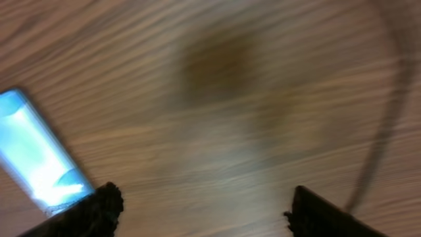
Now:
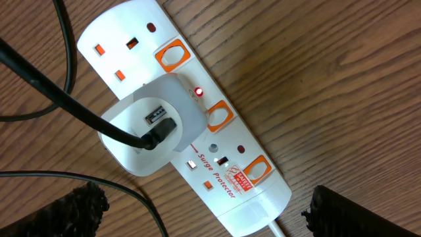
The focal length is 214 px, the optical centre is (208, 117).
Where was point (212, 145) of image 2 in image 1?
out of view
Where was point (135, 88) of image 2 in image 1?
out of view
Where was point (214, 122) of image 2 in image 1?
out of view
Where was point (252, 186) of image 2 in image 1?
out of view
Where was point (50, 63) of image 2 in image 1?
out of view
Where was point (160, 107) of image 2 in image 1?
out of view
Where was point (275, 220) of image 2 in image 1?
out of view
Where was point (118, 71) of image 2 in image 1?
out of view
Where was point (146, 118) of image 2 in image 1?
out of view
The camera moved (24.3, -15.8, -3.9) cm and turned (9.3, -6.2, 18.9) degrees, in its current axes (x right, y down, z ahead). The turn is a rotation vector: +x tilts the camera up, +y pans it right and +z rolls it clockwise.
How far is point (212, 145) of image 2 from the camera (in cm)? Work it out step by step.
In image 1: out of view, so can't triangulate
Depth ≈ 16.2 cm
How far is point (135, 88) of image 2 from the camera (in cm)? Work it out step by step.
In image 1: out of view, so can't triangulate
Depth ≈ 15.4 cm
